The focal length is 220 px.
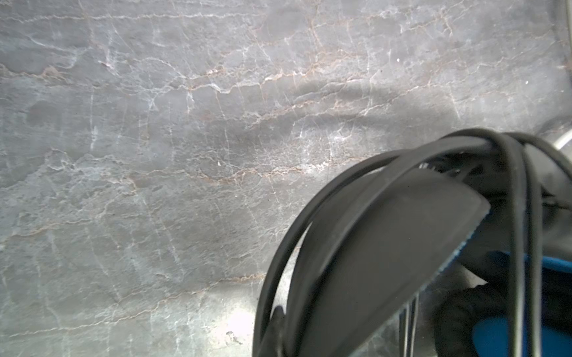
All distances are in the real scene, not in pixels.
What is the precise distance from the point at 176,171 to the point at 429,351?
22.4cm

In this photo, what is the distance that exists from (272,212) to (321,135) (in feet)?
0.20

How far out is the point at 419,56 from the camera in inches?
6.99

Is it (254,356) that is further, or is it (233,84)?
(233,84)

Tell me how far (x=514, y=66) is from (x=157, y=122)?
297 millimetres

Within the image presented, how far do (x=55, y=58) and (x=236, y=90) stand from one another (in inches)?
3.81

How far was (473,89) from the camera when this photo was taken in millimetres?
187

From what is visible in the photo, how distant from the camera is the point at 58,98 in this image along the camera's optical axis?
0.13 metres

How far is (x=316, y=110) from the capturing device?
15.7 cm

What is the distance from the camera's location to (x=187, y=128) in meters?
0.14

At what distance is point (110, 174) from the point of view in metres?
0.13

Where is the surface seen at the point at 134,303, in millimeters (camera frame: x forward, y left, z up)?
(127, 87, -68)

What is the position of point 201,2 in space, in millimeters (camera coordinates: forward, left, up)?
(145, 53, 103)

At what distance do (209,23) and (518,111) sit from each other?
0.27 metres

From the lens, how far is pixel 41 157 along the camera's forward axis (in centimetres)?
12.3

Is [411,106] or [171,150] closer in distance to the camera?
[171,150]

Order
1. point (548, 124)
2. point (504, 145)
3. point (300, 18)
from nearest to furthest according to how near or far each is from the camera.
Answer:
point (504, 145), point (300, 18), point (548, 124)

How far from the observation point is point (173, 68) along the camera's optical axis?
0.457 ft

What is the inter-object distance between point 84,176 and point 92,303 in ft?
0.22

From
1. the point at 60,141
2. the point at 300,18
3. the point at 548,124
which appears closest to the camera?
the point at 60,141

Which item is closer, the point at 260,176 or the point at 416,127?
the point at 260,176

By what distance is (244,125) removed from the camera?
146 millimetres

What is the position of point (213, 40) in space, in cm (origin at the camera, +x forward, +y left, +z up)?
(14.5, 4.6, 8.2)
